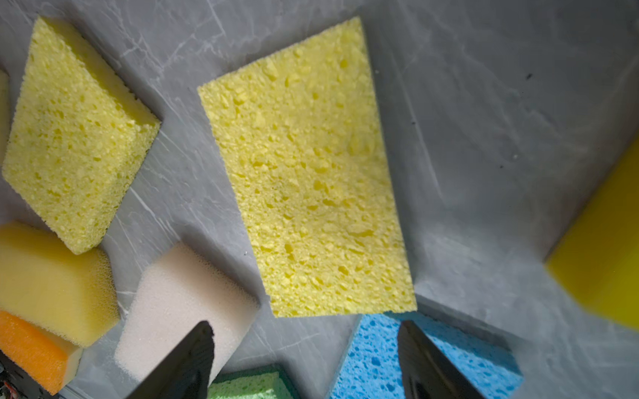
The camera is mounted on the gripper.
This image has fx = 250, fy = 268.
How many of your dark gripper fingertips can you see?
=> I can see two dark fingertips.
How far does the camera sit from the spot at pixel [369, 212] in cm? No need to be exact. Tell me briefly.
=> Maybe 11 cm.
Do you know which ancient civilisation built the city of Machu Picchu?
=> The Inca.
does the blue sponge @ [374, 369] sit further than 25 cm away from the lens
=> no
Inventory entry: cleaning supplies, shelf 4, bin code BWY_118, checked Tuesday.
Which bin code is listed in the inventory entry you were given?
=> The bin code is BWY_118.
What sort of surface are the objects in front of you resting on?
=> They are resting on a grey surface with light scratches or streaks.
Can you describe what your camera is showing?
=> Several sponges in yellow, orange, blue, green and a pale pinkish colour are scattered about, with dark gripper fingertips at the bottom edge.
